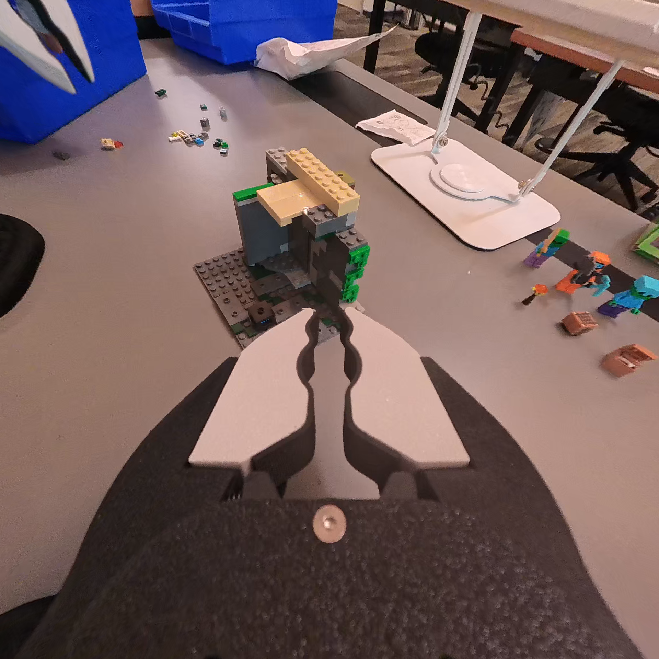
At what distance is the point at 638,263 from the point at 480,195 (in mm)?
193

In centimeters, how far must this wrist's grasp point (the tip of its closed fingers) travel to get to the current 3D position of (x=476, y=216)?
28.9

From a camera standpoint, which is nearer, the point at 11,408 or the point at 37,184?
the point at 11,408

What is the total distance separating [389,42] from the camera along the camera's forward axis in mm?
3298

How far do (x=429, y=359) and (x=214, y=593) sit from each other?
0.079m

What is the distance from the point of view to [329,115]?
45.2cm

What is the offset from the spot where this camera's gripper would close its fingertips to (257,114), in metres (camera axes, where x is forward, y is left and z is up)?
(0.286, 0.112, 0.326)

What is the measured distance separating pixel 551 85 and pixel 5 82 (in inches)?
69.65

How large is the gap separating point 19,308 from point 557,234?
0.457m

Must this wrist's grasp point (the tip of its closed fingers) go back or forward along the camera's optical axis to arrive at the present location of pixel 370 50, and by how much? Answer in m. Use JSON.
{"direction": "forward", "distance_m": 1.841}

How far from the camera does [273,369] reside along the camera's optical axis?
90 millimetres

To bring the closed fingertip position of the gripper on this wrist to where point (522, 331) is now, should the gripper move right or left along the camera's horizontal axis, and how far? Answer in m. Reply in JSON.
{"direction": "right", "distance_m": 0.174}

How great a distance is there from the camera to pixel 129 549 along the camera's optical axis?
50 millimetres

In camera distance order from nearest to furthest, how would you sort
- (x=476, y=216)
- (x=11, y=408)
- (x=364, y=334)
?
(x=364, y=334) → (x=11, y=408) → (x=476, y=216)

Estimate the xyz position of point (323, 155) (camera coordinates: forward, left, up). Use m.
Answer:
(0.383, 0.008, 0.240)

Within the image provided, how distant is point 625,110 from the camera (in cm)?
117.1

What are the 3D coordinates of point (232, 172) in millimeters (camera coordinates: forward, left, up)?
(341, 120, 194)

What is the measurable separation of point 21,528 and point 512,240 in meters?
0.457

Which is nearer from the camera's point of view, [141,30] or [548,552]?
[548,552]

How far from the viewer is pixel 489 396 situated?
0.212 metres

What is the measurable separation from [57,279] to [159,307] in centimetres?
9.1

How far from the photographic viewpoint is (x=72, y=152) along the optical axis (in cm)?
33.1

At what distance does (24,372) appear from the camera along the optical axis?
189 mm

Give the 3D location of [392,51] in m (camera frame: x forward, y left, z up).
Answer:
(3.139, -0.711, 3.158)

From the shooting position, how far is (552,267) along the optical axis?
30.1cm

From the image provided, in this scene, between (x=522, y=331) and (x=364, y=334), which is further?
(x=522, y=331)

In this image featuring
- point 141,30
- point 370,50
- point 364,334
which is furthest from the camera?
point 370,50
